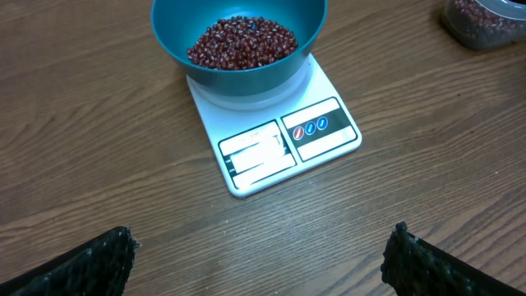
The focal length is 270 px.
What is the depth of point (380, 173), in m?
0.284
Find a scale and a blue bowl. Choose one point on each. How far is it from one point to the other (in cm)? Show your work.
Scale: pixel (282, 130), depth: about 28.8 cm
Blue bowl: pixel (182, 17), depth: about 28.9 cm
Difference across the image: about 16.4 cm
Depth difference = 28.9 - 28.8 = 0.1 cm
Distance = sqrt(difference across the image^2 + depth difference^2) = sqrt(16.4^2 + 0.1^2) = 16.4 cm
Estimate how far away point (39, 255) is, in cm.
26.4
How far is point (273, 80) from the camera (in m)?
0.248
